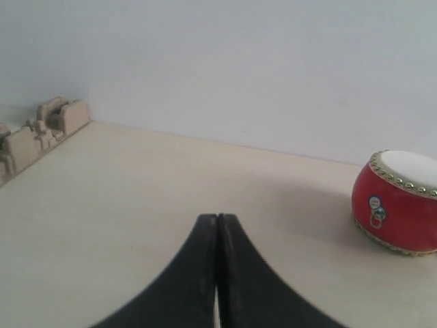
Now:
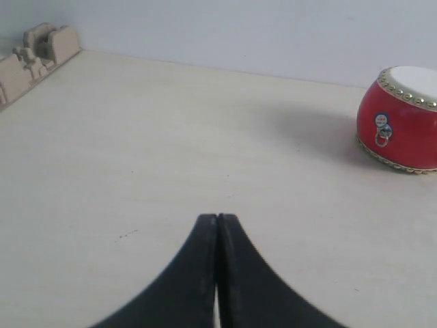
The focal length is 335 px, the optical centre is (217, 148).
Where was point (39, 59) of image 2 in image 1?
[50, 130]
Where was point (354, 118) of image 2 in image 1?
[350, 199]
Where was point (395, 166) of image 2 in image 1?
[391, 248]
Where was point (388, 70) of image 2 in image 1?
[378, 154]
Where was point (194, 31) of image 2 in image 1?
[198, 109]
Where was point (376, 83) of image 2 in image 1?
[368, 166]
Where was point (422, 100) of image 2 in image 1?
[412, 186]
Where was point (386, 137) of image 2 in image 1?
[380, 219]
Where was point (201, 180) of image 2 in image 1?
hidden
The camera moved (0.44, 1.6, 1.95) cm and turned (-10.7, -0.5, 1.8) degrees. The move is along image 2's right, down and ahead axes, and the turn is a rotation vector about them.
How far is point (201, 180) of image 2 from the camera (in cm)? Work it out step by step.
In image 1: hidden, so can't triangulate
Depth ≈ 39.2 cm
